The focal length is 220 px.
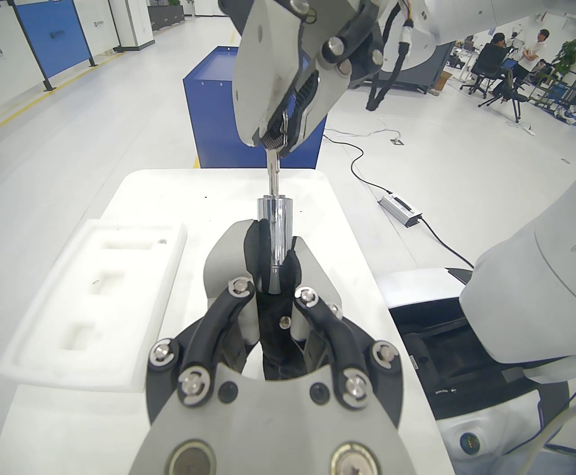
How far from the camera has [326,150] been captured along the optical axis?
212.3 cm

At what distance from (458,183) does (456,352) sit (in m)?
1.96

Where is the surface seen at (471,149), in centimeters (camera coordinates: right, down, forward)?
(236.1, -111.1, 244.4)

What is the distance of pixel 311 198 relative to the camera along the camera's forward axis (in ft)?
1.97

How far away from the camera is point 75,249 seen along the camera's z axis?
15.66 inches

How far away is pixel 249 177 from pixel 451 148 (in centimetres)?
291.9

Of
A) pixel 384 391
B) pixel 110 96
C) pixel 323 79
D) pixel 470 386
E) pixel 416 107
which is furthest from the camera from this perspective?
pixel 416 107

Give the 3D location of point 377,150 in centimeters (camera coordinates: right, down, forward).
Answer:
(105.8, -94.4, 220.1)

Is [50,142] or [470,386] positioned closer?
[470,386]

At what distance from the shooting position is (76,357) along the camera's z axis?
0.913 ft

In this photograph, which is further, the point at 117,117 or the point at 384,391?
the point at 117,117

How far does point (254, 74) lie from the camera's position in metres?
0.08

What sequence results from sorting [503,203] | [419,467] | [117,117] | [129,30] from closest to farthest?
[419,467]
[503,203]
[117,117]
[129,30]

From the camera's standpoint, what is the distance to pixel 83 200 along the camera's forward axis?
4.538ft

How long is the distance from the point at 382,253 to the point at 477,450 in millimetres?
985

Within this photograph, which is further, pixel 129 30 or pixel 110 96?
pixel 129 30

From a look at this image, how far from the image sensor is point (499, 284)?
320 millimetres

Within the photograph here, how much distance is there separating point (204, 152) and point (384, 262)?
112.0 centimetres

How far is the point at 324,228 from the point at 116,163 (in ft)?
6.24

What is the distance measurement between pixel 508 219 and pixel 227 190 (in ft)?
7.51

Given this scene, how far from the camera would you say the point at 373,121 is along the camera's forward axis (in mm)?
2705

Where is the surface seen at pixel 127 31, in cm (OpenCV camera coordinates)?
(-314.1, -444.6, 411.0)

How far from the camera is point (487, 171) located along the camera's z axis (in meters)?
2.13
